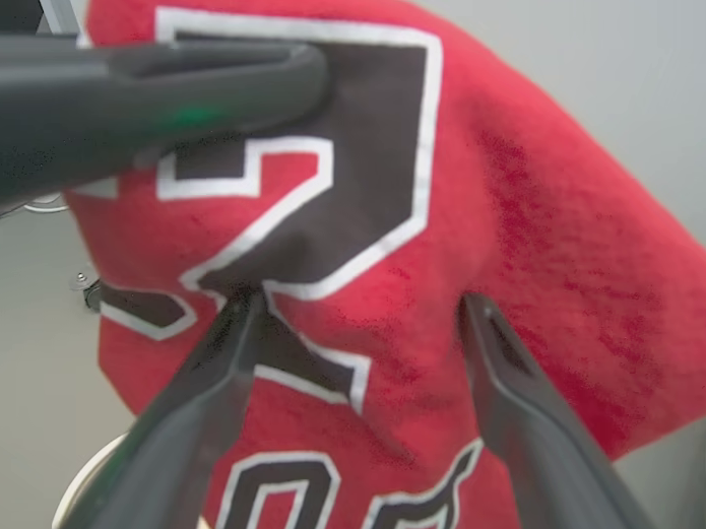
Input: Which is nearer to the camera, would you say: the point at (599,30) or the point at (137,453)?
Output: point at (137,453)
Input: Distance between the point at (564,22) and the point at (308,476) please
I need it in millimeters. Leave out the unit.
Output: 541
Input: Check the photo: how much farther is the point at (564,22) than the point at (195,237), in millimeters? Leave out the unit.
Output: 438
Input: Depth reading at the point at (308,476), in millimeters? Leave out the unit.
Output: 116
